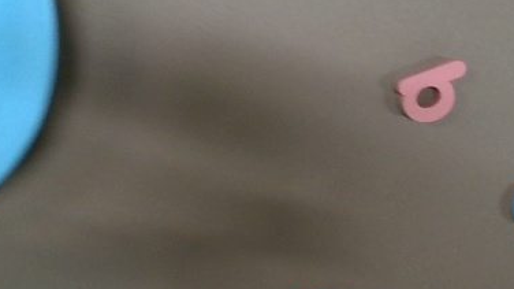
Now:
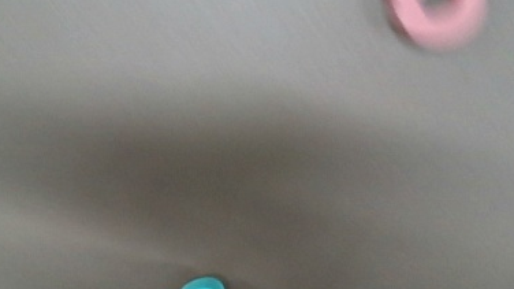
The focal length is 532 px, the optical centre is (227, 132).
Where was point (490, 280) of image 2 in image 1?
[449, 253]
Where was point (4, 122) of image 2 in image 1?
[171, 158]
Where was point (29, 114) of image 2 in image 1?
[186, 154]
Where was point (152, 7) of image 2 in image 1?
[261, 96]
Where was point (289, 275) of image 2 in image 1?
[331, 247]
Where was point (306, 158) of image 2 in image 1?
[345, 182]
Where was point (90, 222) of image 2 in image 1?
[218, 215]
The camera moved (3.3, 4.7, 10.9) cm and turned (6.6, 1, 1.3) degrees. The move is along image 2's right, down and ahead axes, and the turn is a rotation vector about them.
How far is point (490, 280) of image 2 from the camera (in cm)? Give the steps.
Same point in image 1: (449, 253)
Lens distortion: small
Corrected for the turn = (449, 253) rotated by (-6.6, -1, -1.3) degrees = (449, 313)
Shift in x = 449 − 490 = -41 px
Pixels from centre = 449 − 227 = 222 px
Depth = (focal length × move right − pixels from centre × move ahead) ÷ shift = (532 × 3.3 − 222 × 10.9) ÷ (-41) = (1755.6 − 2419.8) ÷ (-41) = -664.2 ÷ (-41) = 16.2 cm
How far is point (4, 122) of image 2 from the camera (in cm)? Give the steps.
Same point in image 1: (171, 158)
Lens distortion: small
Corrected for the turn = (171, 158) rotated by (-6.6, -1, -1.3) degrees = (162, 222)
Shift in x = 162 − 4 = 158 px
Pixels from centre = 162 − 227 = -65 px
Depth = (focal length × move right − pixels from centre × move ahead) ÷ shift = (532 × 3.3 − (-65) × 10.9) ÷ 158 = (1755.6 − (-708.5)) ÷ 158 = 2464.1 ÷ 158 = 15.6 cm
